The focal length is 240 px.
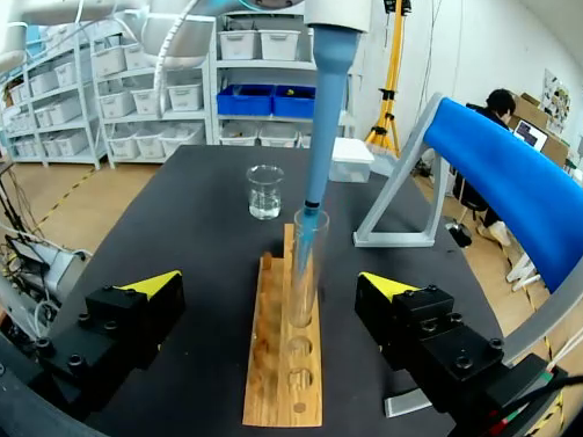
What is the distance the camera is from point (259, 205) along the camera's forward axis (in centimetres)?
43.4

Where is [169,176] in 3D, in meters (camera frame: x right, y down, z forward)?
(-0.302, -0.099, 0.549)

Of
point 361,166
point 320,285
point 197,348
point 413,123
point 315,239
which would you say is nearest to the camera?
point 315,239

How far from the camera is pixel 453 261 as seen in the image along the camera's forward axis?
385mm

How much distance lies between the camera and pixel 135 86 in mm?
1862

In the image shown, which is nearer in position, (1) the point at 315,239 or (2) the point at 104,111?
(1) the point at 315,239

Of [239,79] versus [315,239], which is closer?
[315,239]

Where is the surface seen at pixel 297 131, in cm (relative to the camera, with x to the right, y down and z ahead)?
(5.7, -75.5, 204.1)

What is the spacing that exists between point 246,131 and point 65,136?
226.8 cm

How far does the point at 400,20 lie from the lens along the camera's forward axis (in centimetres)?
116.3

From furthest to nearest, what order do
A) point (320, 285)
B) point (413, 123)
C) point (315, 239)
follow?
point (413, 123) → point (320, 285) → point (315, 239)

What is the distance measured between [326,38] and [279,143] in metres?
1.928

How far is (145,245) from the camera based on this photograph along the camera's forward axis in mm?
370

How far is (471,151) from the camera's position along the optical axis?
0.650ft

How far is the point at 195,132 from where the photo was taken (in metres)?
1.898

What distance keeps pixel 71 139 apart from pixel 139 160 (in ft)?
3.588

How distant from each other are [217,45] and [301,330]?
193.8 cm

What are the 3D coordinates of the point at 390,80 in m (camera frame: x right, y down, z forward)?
(0.748, -0.978, 1.481)

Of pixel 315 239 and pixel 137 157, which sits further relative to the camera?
pixel 137 157

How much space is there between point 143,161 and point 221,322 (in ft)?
7.262

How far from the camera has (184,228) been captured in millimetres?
416

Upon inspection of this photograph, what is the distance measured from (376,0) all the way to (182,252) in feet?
8.004

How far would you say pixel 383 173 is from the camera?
1.878 ft
